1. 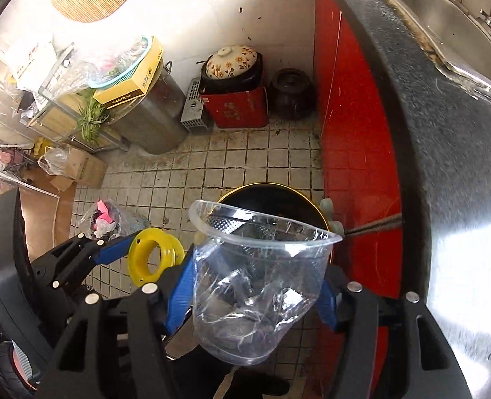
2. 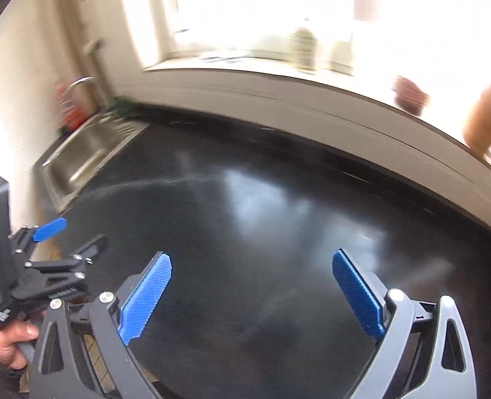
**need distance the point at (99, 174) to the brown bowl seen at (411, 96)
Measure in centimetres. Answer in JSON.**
{"estimate_cm": 74.3}

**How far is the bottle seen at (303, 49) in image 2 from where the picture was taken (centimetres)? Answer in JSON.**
{"estimate_cm": 29.6}

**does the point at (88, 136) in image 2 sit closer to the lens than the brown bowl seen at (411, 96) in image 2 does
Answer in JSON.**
{"estimate": false}

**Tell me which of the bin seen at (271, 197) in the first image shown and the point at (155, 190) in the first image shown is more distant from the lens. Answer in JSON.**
{"estimate": "point at (155, 190) in the first image shown"}

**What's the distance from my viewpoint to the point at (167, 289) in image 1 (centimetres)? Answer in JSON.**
{"estimate_cm": 7.8}

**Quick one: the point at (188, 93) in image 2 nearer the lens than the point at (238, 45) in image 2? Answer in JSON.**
{"estimate": false}

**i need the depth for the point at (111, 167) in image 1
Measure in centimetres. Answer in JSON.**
{"estimate_cm": 115.1}

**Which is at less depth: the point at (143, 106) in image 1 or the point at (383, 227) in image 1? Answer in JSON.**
{"estimate": "point at (383, 227) in image 1"}

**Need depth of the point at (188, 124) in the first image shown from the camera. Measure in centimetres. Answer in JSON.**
{"estimate_cm": 91.8}

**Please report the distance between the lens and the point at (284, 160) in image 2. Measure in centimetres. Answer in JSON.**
{"estimate_cm": 43.6}

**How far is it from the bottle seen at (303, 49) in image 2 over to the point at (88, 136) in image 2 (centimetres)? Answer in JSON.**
{"estimate_cm": 94.6}

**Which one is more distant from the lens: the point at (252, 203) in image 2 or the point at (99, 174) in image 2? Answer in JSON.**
{"estimate": "point at (99, 174) in image 2"}

